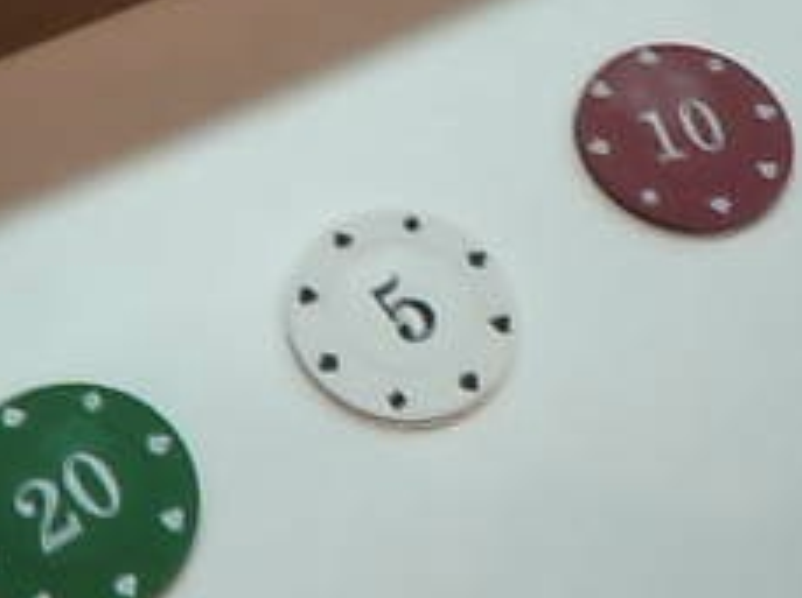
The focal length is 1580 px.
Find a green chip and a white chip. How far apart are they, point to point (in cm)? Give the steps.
Green chip: at (71, 491), depth: about 23.8 cm
White chip: at (397, 302), depth: about 26.0 cm
Offset across the image: about 5.8 cm
Depth offset = 26.0 - 23.8 = 2.2 cm
Total distance = sqrt(offset across the image^2 + depth offset^2) = sqrt(5.8^2 + 2.2^2) = 6.2 cm
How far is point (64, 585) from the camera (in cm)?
23.1
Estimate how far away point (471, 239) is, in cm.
26.7
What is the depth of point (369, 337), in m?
0.256
